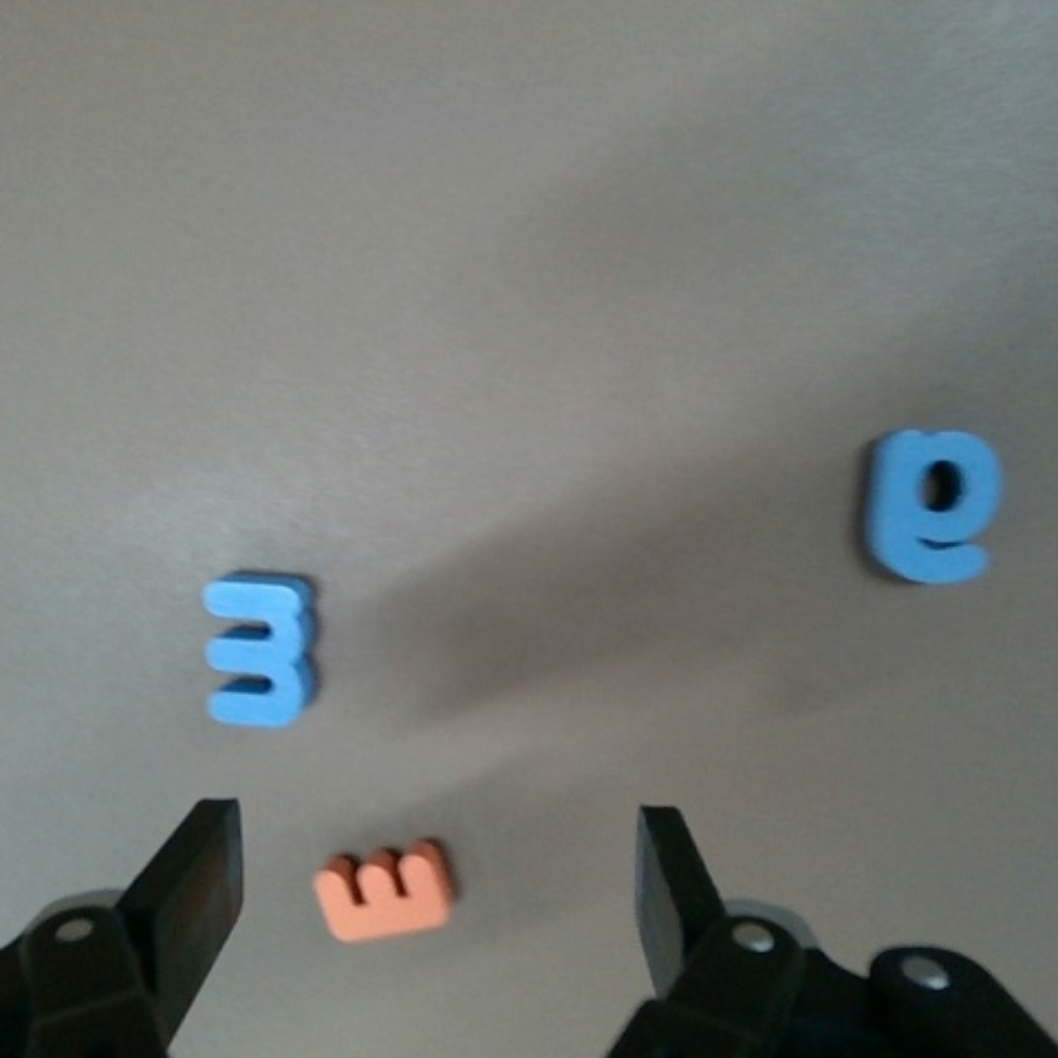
For the small blue foam letter at (937, 483), the width is 26 millimetres.
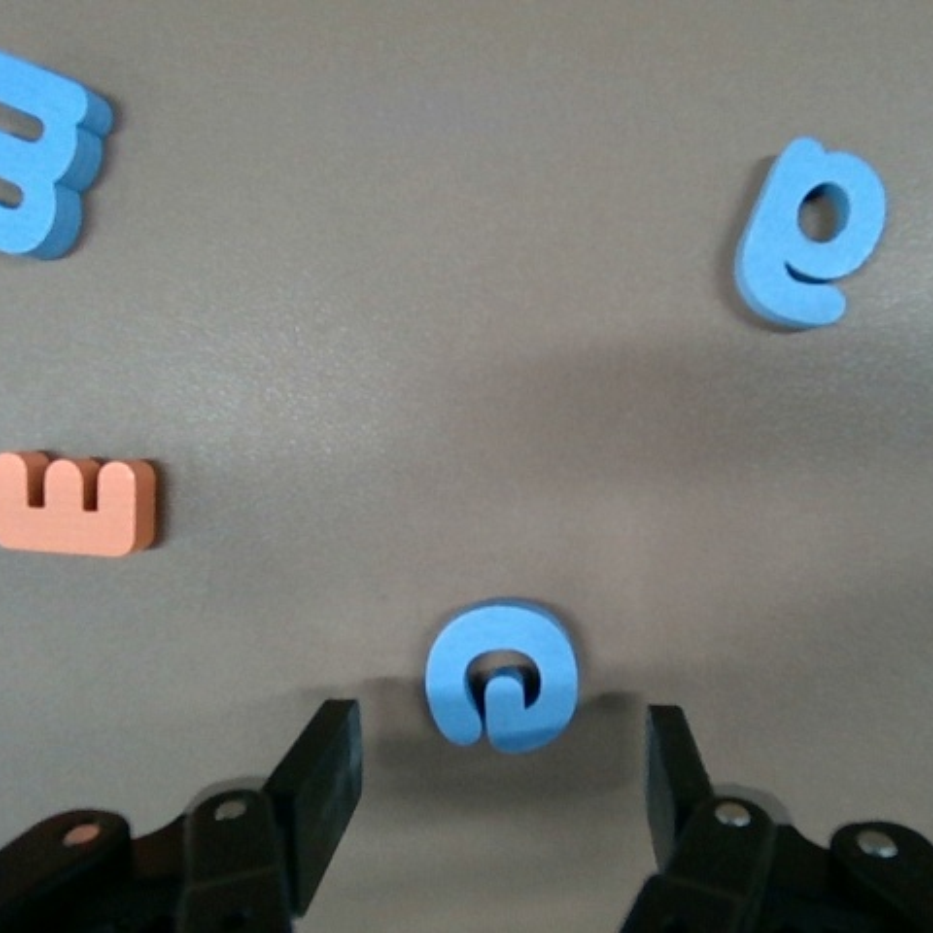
For the blue letter at (786, 267), the width is 23 millimetres.
